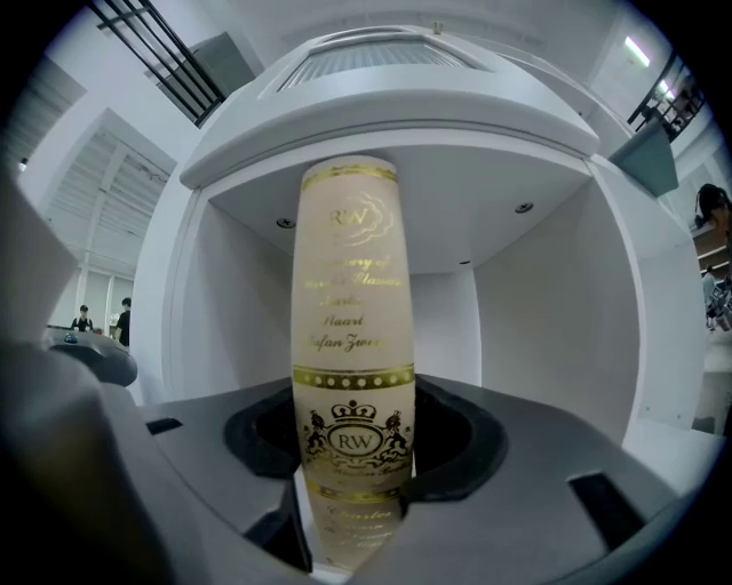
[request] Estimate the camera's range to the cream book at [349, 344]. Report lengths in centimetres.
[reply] 5.6 centimetres
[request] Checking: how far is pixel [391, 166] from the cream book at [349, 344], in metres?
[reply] 0.079 metres
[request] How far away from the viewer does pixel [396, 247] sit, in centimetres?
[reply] 6.7 centimetres
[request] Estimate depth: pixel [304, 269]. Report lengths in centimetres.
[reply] 6.4 centimetres
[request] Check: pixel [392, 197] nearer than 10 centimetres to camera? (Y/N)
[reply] Y
